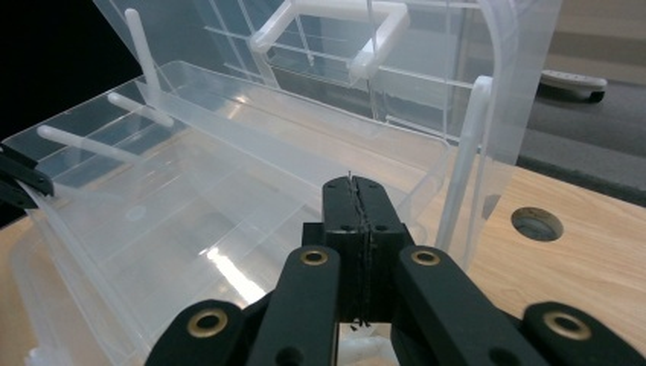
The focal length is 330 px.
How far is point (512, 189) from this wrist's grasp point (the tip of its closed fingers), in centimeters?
36.3

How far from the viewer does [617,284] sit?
299mm

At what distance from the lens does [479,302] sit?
0.06 meters

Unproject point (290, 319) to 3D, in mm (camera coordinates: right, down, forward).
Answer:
(-5, 22, 54)

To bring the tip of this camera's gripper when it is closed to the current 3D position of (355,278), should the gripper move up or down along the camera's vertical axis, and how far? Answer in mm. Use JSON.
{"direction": "down", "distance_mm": 18}

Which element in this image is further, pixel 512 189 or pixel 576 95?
pixel 576 95

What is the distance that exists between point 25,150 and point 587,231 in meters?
0.51

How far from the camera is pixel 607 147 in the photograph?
128.3 centimetres

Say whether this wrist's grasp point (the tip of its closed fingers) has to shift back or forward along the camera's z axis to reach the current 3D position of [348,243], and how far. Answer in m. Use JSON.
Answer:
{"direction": "back", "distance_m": 0.029}

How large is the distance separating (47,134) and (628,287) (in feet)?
1.68

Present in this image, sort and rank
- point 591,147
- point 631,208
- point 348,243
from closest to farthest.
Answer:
point 348,243
point 631,208
point 591,147

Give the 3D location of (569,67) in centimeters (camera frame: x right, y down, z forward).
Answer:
(83.9, -39.0, 111.7)

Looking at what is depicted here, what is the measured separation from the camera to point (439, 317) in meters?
0.06

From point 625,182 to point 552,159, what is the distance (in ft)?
0.75

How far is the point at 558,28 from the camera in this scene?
107.6 cm

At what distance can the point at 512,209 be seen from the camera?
0.38 metres

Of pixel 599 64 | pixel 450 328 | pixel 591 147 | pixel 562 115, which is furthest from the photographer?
pixel 562 115

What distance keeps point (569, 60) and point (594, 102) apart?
22.81 inches

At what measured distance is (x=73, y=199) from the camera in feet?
0.86

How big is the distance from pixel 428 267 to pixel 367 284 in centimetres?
1.9

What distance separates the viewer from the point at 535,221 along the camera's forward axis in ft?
1.19

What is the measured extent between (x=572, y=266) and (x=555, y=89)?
168.6cm

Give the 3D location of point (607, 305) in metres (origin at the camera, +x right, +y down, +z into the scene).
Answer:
(0.248, 0.107, 0.287)

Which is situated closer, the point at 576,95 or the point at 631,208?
the point at 631,208

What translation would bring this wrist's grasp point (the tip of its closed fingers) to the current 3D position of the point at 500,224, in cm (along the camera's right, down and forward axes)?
(18.8, 4.0, 25.3)

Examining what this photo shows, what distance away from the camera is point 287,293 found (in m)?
0.06

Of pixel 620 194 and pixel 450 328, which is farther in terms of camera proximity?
pixel 620 194
